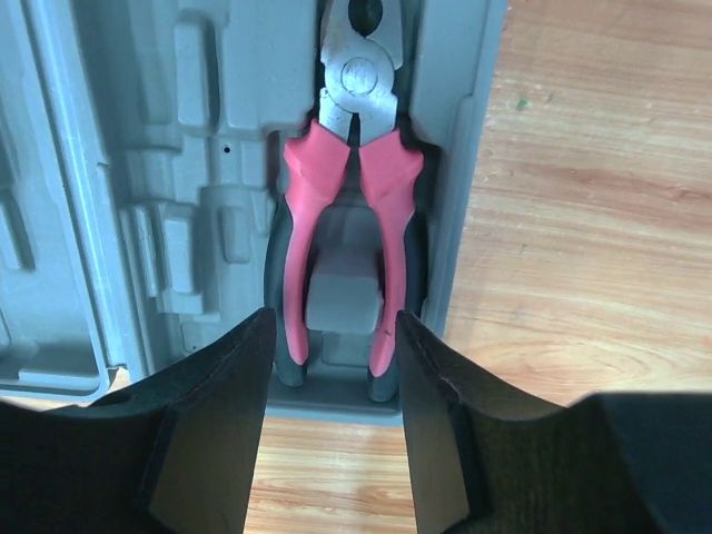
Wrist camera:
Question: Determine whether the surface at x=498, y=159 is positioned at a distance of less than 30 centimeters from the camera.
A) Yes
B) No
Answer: A)

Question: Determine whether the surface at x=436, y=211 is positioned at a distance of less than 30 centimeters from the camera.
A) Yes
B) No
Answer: A)

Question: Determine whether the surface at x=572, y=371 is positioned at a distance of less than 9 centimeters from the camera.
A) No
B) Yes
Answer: A)

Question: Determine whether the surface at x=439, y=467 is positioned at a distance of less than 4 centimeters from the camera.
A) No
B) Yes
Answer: A)

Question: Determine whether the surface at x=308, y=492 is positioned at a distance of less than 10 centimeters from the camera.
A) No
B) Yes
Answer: A)

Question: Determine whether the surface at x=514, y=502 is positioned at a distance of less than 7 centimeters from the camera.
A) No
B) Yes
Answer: B)

